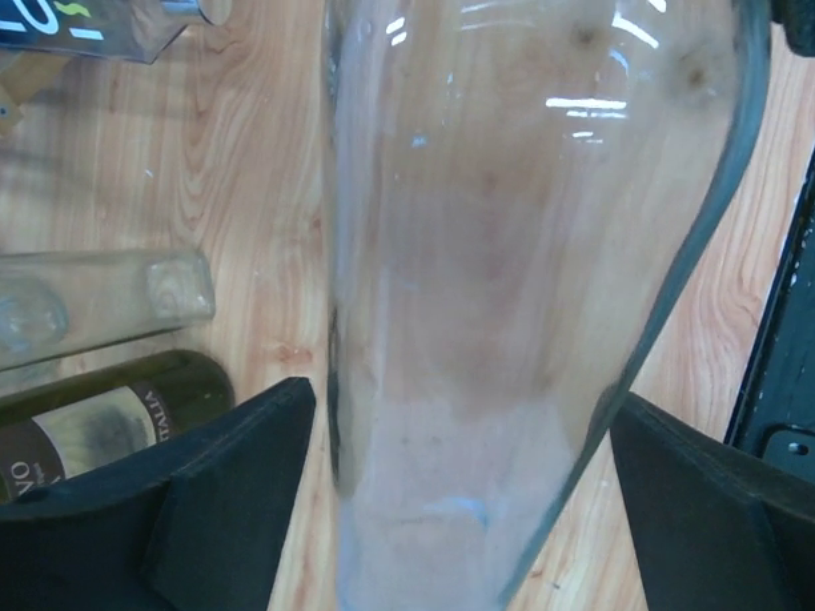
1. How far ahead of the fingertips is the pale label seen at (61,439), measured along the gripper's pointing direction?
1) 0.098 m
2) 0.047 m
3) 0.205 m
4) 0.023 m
2
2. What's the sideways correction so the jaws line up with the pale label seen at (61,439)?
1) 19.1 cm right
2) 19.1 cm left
2
